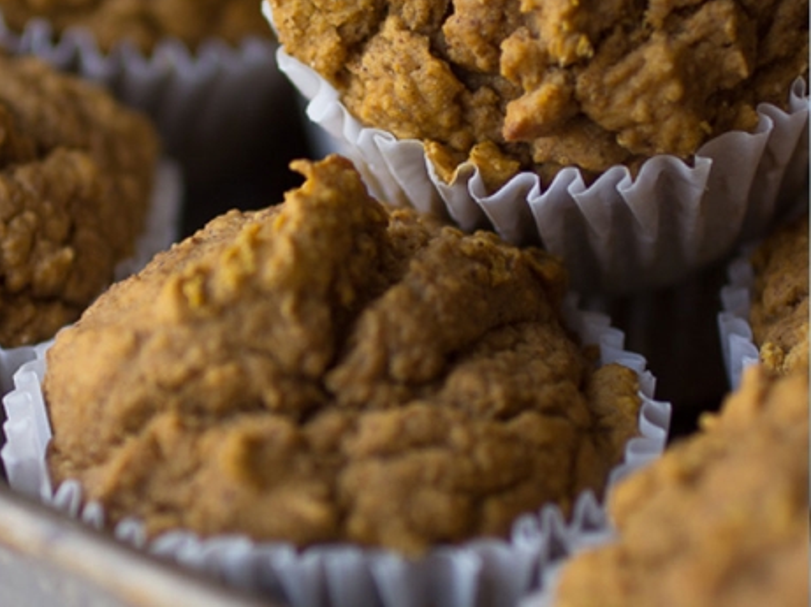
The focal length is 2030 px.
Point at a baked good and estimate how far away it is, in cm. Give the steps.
Location: (335, 379)
Edges: (44, 379), (635, 379)
Apparent size = 635 - 44 = 591 px
Real size ~ 5.7 cm
Depth = focal length * real size / apparent size = 2030 * 5.7 / 591 = 19.6 cm
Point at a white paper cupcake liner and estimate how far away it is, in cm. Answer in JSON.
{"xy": [139, 80], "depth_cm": 27.1}
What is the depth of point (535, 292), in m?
0.21
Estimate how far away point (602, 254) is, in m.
0.22
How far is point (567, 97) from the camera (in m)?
0.20
